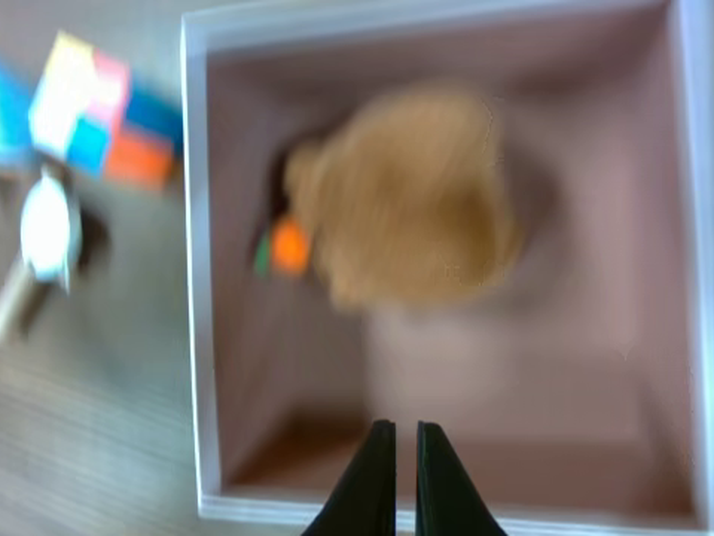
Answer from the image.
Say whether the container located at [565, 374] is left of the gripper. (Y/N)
N
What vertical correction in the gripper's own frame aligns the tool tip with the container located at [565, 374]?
down by 8.4 cm
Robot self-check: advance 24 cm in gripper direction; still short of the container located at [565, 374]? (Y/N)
N
